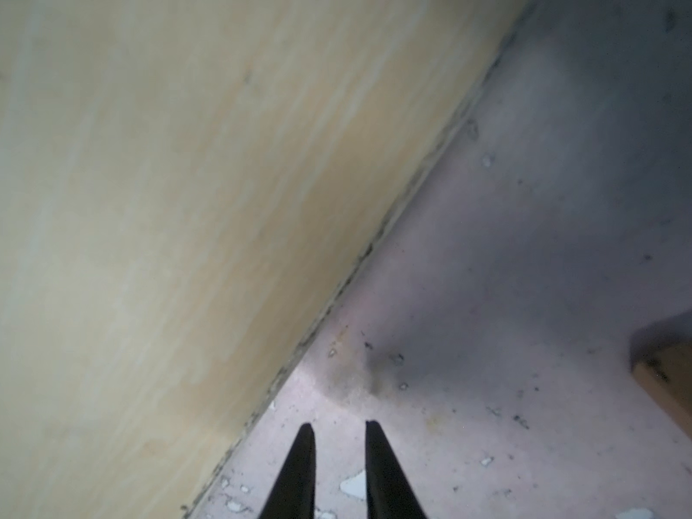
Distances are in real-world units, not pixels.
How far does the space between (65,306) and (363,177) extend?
0.328 feet

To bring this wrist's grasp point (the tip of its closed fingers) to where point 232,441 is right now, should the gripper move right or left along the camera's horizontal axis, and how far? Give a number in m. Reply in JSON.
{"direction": "left", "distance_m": 0.038}

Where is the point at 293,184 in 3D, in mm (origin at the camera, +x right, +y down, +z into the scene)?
(-14, -19, 79)

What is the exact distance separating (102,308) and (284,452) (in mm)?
83

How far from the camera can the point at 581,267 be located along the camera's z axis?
9.1 centimetres

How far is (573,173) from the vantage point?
8.5cm

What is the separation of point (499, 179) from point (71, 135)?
0.386 ft

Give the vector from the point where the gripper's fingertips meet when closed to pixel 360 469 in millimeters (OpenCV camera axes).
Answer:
(9, 25, 21)

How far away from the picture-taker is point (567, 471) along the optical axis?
10.9 centimetres

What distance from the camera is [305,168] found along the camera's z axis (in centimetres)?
7.8

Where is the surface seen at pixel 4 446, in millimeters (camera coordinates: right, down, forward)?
(-131, 67, 103)

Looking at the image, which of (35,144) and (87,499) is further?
(87,499)

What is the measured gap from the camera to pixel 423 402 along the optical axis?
0.106m

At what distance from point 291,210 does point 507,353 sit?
0.083 meters

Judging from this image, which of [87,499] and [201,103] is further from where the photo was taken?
[87,499]

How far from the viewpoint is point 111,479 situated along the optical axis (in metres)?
0.106

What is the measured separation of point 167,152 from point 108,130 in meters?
0.016

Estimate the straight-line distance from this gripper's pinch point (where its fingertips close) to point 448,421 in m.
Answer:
0.043

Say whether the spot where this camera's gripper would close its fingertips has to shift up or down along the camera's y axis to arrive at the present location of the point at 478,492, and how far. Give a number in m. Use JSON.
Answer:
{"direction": "down", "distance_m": 0.031}

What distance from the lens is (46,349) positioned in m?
0.092

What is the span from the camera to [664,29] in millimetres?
75

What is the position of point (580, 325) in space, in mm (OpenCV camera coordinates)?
(74, 19, 95)

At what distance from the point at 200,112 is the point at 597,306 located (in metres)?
0.127

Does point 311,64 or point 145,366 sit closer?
point 311,64

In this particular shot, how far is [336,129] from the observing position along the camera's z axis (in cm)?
7.6
